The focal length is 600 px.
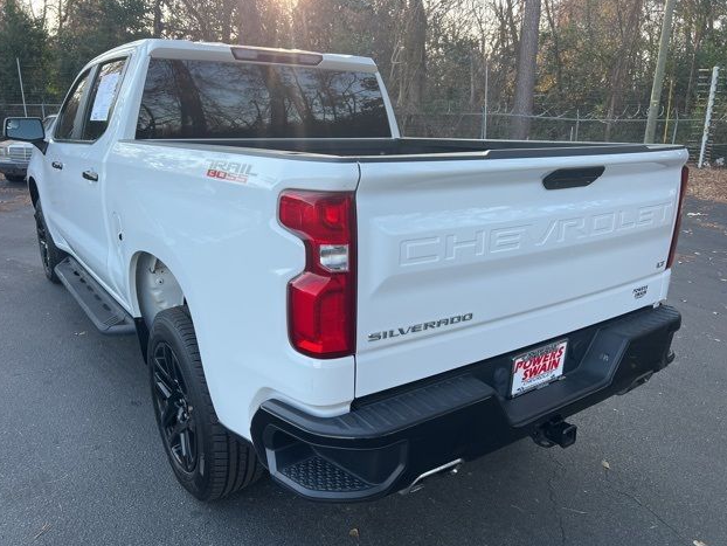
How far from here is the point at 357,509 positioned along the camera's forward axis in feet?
9.29

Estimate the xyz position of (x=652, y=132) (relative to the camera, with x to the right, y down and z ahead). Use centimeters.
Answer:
(652, -316, 1356)

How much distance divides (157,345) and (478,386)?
5.16ft

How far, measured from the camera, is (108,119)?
3697mm

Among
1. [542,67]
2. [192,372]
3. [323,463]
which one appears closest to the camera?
[323,463]

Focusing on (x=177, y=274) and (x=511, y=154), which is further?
(x=177, y=274)

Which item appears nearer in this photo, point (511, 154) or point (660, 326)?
point (511, 154)

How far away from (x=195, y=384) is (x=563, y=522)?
178 cm

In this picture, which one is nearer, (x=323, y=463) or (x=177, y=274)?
(x=323, y=463)

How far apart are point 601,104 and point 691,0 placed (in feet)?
13.8

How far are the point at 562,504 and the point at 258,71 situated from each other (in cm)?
311

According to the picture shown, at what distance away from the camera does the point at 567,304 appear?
2.55m

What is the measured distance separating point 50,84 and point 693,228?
20285 millimetres

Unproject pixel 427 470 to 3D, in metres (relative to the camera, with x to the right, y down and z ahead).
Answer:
(0.22, 0.68, 2.05)

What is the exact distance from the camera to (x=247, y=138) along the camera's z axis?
3.90m

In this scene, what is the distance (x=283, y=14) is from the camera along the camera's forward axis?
18.1m

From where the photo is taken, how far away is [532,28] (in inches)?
628

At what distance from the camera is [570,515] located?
281cm

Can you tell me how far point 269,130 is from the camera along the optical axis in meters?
4.07

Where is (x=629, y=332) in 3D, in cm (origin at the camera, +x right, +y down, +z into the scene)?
(120, 27, 272)

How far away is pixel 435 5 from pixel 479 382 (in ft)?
61.6

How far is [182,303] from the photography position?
321cm

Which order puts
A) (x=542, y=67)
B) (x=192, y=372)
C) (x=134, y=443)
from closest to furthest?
(x=192, y=372), (x=134, y=443), (x=542, y=67)
